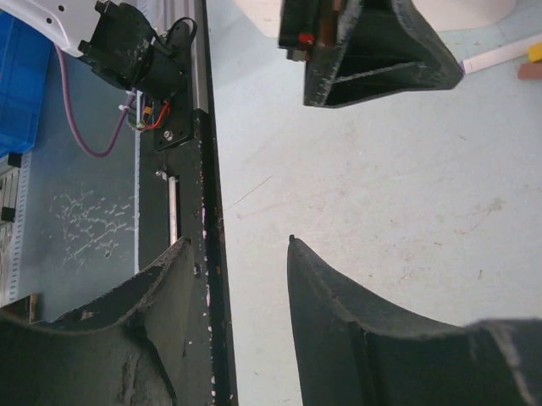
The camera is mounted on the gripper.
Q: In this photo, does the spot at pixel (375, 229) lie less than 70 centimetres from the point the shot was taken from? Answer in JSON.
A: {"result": true}
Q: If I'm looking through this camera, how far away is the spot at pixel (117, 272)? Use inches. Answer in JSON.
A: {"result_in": 20.0}
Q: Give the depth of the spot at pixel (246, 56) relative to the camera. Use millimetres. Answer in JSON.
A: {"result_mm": 474}
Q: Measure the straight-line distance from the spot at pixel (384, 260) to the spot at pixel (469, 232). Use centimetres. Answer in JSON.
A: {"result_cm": 7.2}
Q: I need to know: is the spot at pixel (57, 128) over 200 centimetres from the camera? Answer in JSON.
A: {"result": false}
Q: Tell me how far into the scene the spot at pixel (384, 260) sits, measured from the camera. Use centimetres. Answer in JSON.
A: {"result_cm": 33.4}
